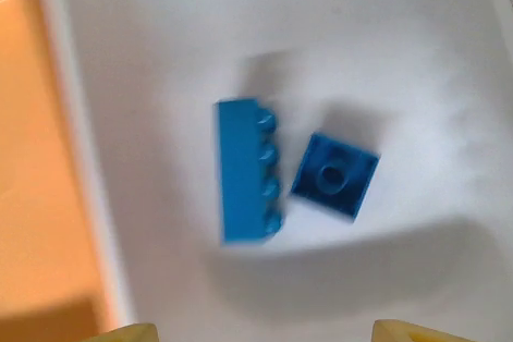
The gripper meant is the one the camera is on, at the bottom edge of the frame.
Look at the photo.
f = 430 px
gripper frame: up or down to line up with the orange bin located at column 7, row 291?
down
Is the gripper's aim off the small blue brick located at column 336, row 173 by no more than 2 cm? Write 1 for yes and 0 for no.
0
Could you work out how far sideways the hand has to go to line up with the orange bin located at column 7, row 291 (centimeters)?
left by 14.7
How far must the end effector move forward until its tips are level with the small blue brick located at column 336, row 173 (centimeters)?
10.5
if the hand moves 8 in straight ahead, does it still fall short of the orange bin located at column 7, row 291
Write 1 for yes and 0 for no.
0
